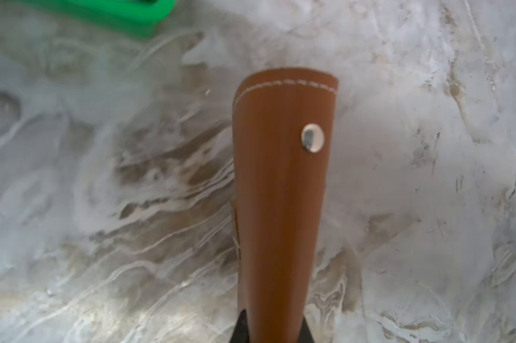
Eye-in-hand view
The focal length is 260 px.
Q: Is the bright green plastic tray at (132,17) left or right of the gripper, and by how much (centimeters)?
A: Left 5.2 cm
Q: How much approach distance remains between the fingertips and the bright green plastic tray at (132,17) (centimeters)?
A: 5.5 cm
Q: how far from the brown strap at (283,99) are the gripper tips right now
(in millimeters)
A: 75 mm
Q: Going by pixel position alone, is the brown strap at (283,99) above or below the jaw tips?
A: Above
